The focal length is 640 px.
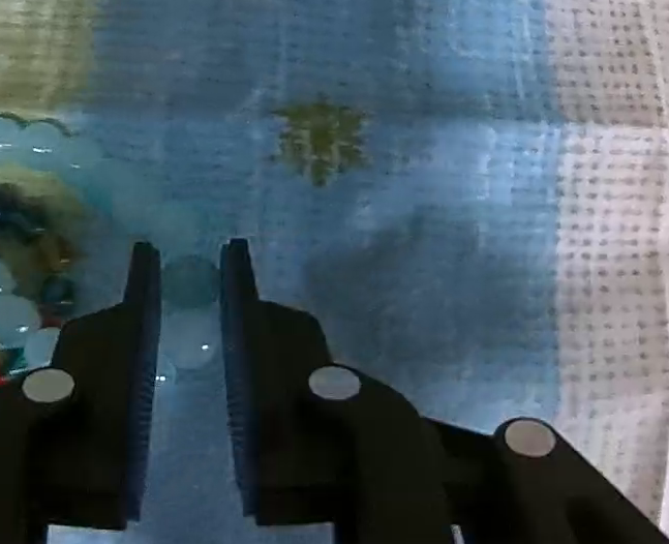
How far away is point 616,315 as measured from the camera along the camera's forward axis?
0.146 meters

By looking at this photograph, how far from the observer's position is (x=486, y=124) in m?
0.146

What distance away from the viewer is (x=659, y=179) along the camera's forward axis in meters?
0.149

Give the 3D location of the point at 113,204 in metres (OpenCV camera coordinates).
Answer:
(-0.049, -0.014, 0.134)

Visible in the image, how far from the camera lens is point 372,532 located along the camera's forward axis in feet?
0.213

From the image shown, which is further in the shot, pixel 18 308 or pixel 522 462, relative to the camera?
pixel 18 308

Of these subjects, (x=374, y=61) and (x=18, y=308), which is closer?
(x=18, y=308)

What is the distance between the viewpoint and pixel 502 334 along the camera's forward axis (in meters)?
0.144

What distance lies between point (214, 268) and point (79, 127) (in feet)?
0.162

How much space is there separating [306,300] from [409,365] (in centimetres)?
2.8

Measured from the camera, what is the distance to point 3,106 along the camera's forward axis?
139 millimetres

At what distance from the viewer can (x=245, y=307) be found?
102 mm

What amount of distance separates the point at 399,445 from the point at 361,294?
6.8 cm

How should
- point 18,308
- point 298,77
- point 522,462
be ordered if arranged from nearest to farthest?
point 522,462
point 18,308
point 298,77

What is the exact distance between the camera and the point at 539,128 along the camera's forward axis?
5.79 inches

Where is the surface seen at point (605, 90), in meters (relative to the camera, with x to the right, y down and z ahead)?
(0.072, -0.042, 0.150)

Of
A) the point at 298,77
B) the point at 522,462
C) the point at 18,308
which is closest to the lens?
the point at 522,462

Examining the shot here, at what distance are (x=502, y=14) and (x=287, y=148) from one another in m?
0.065

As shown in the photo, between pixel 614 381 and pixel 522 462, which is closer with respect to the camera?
pixel 522 462

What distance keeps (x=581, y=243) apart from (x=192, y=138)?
0.097 metres

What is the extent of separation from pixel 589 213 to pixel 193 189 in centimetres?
9.5

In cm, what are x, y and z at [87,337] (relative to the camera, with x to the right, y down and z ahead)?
(-3.6, 1.1, 9.1)

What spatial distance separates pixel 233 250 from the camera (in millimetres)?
116
